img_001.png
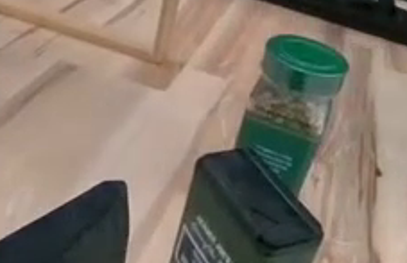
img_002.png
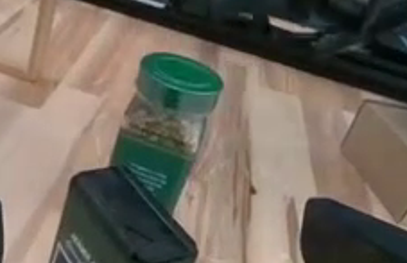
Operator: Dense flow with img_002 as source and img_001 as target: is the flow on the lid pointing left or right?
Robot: right
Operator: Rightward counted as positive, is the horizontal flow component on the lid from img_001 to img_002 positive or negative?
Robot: negative
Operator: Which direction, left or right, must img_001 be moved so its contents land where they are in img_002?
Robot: left
